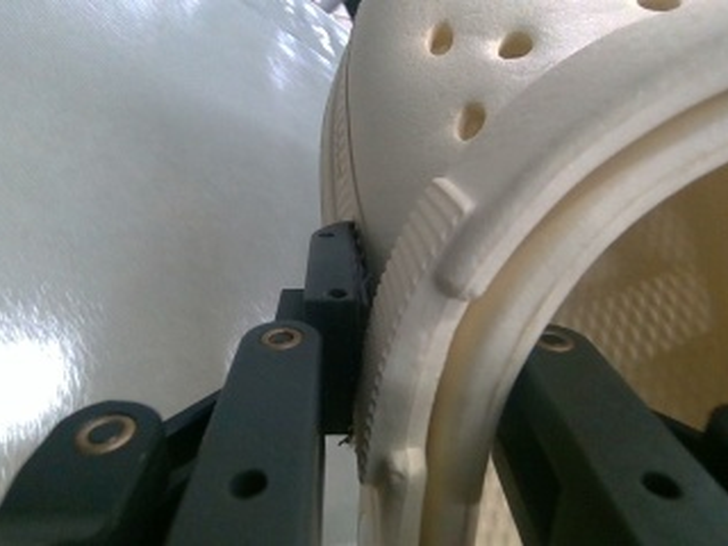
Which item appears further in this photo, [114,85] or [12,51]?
[114,85]

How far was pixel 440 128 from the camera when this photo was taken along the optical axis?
3.73 inches

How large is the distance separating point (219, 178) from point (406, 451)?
0.384 m

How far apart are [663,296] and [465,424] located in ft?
0.375

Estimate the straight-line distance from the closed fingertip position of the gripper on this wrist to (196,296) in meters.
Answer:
0.285

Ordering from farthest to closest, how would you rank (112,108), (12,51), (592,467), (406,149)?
1. (112,108)
2. (12,51)
3. (406,149)
4. (592,467)

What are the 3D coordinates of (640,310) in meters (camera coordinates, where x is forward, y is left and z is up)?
(0.157, -0.088, -0.012)

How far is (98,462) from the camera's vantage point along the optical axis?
2.17 inches

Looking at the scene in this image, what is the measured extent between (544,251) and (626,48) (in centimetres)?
2.7

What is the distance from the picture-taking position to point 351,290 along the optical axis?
88 millimetres

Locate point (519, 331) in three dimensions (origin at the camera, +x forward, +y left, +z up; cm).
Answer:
(6.9, -2.2, -0.8)

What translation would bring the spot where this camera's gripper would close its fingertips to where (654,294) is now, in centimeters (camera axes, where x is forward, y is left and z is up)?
(4.3, -8.3, -0.5)

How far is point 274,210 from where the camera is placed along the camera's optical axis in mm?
452

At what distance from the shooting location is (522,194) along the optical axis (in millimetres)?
62

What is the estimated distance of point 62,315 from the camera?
0.958ft

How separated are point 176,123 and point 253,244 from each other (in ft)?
0.385

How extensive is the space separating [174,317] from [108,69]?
200 mm

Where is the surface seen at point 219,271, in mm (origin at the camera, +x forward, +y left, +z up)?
(386, 113, 1)

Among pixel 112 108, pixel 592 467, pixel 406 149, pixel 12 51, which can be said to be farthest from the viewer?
pixel 112 108

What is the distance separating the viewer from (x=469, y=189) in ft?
0.216

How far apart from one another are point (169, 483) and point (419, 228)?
4.8cm

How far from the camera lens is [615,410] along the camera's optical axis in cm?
6.2

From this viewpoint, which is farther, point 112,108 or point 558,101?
point 112,108

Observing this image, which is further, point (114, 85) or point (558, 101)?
point (114, 85)

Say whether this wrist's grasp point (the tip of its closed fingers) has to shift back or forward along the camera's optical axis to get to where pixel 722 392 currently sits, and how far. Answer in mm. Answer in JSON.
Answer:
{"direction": "forward", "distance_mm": 36}

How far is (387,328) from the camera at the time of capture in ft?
0.239

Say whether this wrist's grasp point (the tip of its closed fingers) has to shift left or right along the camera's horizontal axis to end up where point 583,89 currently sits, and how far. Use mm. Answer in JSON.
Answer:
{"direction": "right", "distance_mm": 19}
